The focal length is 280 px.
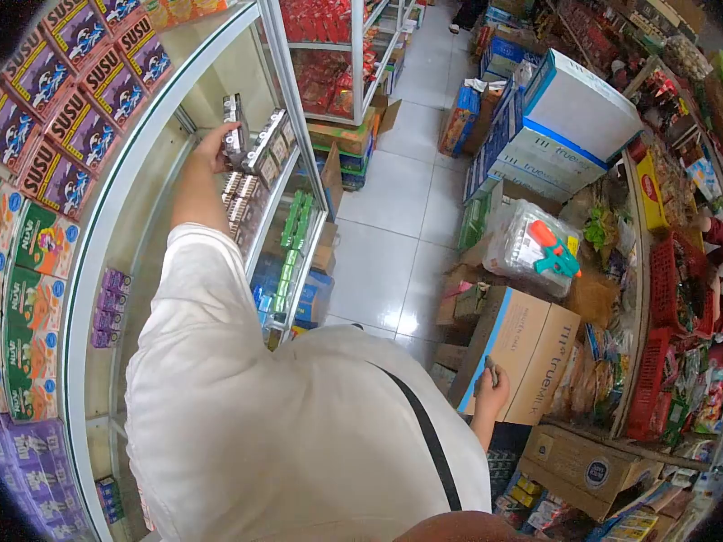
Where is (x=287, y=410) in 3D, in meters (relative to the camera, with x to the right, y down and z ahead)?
(-0.047, 0.088, 0.154)

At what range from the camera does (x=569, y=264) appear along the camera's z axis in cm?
72.1

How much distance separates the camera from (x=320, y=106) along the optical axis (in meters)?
1.03

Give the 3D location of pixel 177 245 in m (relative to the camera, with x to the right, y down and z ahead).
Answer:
(-0.202, -0.026, 0.254)

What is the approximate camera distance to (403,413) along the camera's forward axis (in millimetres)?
215

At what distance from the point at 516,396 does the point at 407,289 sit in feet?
2.70

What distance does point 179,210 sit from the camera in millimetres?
328

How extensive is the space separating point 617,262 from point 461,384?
87.9 cm

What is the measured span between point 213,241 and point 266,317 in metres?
0.59

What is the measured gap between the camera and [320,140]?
1099 mm

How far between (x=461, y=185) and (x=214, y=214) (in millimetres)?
1515

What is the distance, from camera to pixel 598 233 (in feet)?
2.59

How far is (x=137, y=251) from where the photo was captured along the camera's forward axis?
21.12 inches

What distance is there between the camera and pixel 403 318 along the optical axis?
1.41 metres

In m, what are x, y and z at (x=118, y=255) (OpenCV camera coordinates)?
(-0.570, -0.026, 0.463)

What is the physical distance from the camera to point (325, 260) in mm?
1136

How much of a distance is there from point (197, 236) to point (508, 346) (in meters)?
0.81

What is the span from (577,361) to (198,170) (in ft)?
4.01
